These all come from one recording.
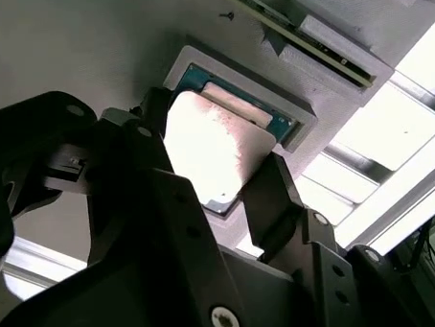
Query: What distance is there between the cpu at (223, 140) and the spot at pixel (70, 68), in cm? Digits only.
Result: 6.6
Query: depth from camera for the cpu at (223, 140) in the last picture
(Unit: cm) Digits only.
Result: 14.8
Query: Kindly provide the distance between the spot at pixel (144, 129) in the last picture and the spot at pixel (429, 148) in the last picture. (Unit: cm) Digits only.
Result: 13.3
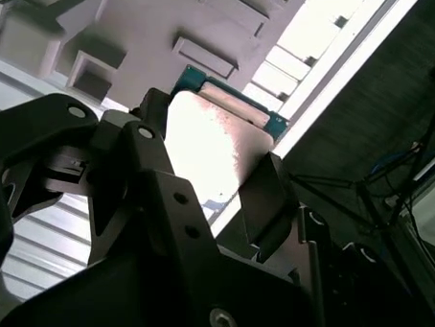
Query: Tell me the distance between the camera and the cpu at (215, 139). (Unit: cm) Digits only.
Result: 14.7
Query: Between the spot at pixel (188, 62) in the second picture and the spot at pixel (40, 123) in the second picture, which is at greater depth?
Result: spot at pixel (188, 62) in the second picture
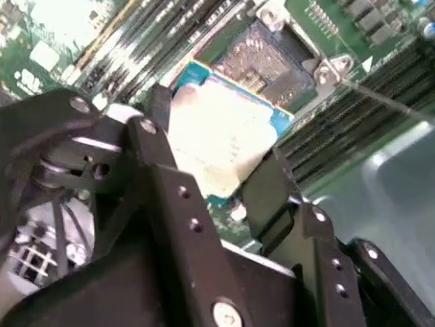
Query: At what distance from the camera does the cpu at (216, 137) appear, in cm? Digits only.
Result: 14.9
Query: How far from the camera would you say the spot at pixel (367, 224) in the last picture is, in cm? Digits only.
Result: 22.6
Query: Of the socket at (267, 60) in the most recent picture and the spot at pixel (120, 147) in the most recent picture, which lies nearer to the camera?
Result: spot at pixel (120, 147) in the most recent picture
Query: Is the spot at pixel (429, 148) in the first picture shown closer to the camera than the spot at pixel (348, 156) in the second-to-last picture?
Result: Yes.
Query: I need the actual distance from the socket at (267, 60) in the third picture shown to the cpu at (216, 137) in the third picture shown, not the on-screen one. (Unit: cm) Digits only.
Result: 8.4
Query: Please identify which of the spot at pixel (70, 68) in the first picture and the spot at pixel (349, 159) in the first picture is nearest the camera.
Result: spot at pixel (70, 68) in the first picture
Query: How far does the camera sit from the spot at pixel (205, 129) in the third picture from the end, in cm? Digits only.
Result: 14.4
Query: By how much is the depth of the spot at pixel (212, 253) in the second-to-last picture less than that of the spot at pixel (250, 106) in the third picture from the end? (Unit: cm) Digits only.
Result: 6.4
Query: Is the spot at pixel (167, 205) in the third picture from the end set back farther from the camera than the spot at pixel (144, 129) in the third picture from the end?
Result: No.
